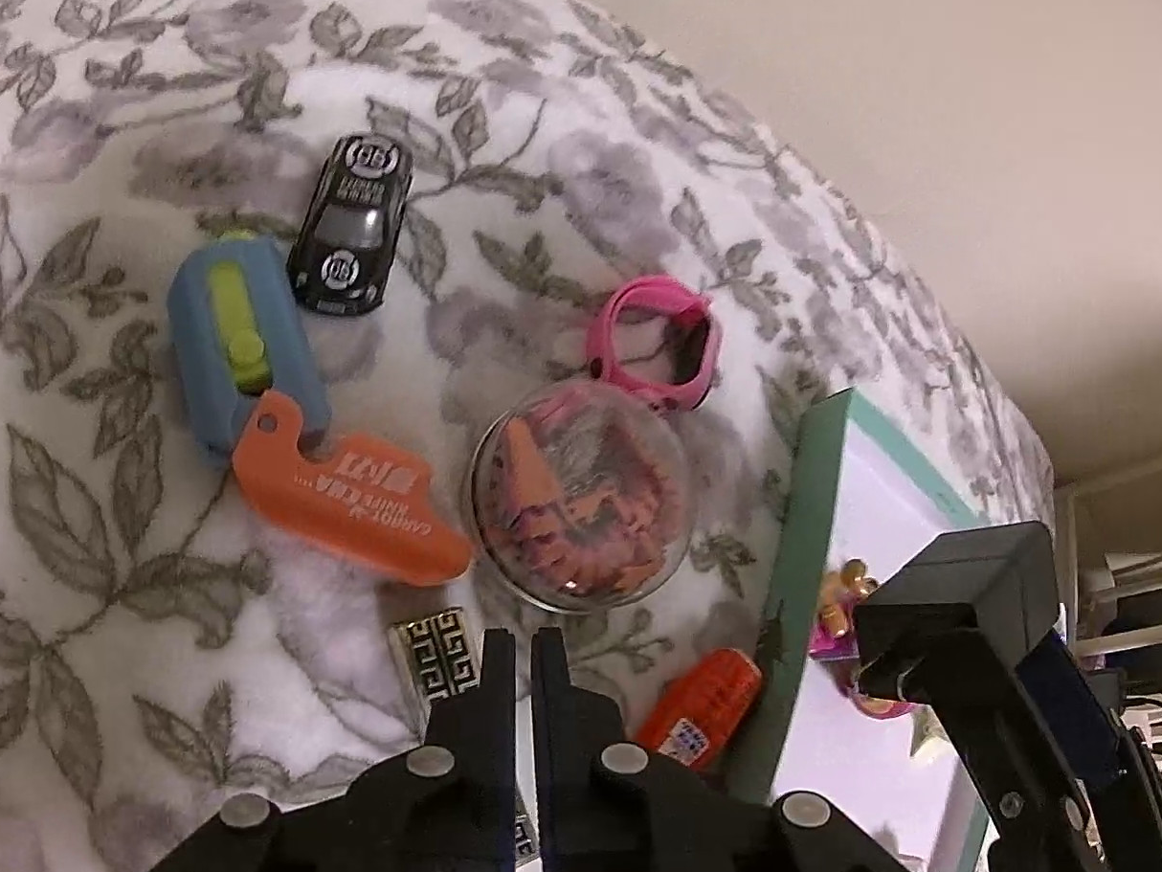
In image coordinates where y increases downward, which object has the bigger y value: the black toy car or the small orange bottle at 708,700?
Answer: the small orange bottle
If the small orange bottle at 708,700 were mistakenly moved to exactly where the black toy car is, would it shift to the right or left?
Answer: left
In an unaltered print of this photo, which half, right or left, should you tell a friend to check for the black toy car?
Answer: left
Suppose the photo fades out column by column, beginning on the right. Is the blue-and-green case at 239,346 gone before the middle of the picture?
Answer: no
